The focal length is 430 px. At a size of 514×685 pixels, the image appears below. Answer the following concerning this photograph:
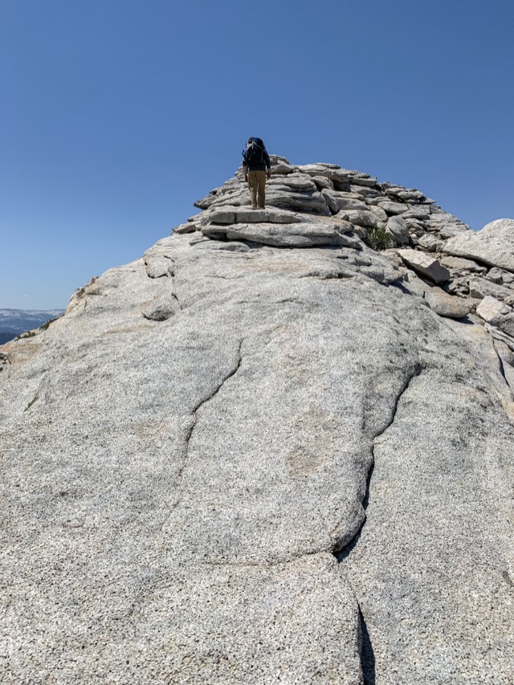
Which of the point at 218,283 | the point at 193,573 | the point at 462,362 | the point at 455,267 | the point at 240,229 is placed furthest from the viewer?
the point at 455,267

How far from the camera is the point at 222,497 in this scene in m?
7.46

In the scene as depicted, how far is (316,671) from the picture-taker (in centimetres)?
489

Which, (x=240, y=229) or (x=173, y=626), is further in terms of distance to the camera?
(x=240, y=229)

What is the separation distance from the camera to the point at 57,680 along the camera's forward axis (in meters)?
4.82

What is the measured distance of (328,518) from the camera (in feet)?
23.0

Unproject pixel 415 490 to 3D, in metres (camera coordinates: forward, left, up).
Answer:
(8.01, -2.94, -2.74)

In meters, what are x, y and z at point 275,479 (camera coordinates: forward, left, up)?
(7.84, -0.34, -2.48)

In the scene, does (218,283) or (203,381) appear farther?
(218,283)

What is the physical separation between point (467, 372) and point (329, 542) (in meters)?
7.53

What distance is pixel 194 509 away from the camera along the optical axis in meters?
7.22

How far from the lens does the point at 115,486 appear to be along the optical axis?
7.64 meters

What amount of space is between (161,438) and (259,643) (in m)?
4.42

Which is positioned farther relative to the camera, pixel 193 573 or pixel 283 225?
pixel 283 225

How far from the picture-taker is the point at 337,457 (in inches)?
323

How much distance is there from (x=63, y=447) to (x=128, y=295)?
8.92 meters

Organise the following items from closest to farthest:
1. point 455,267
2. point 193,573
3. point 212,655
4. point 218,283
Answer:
point 212,655 → point 193,573 → point 218,283 → point 455,267

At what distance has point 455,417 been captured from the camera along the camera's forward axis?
9.99 metres

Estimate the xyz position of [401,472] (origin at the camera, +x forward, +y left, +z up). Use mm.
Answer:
(8352, -2800, -2513)

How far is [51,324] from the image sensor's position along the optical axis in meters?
16.7

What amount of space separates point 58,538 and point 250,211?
1702 cm

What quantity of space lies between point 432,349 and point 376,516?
6.67 m

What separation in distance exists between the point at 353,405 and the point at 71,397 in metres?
6.52
